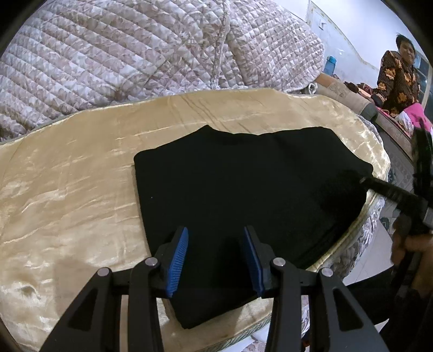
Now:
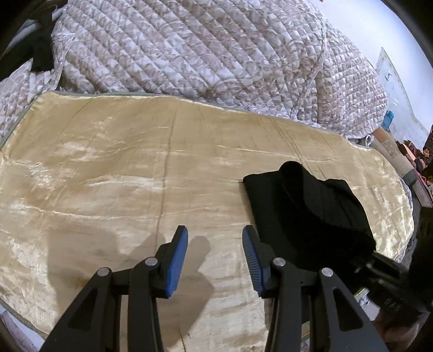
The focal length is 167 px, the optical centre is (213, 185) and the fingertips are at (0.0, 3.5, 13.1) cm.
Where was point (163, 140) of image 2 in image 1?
[68, 153]
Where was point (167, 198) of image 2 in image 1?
[66, 203]
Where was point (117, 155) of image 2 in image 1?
[38, 181]
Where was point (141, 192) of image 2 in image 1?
[49, 204]
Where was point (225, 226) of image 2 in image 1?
[107, 212]
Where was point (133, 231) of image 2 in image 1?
[44, 238]
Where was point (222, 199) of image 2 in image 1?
[108, 188]
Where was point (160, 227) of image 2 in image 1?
[60, 229]
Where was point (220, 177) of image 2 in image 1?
[111, 168]
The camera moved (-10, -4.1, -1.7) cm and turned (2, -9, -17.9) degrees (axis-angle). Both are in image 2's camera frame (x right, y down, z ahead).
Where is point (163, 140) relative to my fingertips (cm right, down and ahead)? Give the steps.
In image 1: (68, 153)
Lens distortion: too large to triangulate
Depth by eye: about 24.8 cm
Right of the camera: about -8.0 cm
Down from the camera: about -7.1 cm
Offset = (right, down, depth) - fingertips = (-8.0, -7.1, 24.8) - (0.0, 3.5, 13.1) = (-8.0, -10.6, 11.7) cm
If I closed now, would that point be between the fingertips? no
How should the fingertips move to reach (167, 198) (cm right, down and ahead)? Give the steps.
In image 1: (66, 203)
Lens distortion: too large to triangulate
Depth by eye: about 18.4 cm
Right of the camera: about -5.3 cm
Down from the camera: about 1.5 cm
Offset = (right, down, depth) - fingertips = (-5.3, 1.5, 18.4) - (0.0, 3.5, 13.1) = (-5.3, -2.0, 5.3) cm
If I closed now, would that point be between the fingertips? no
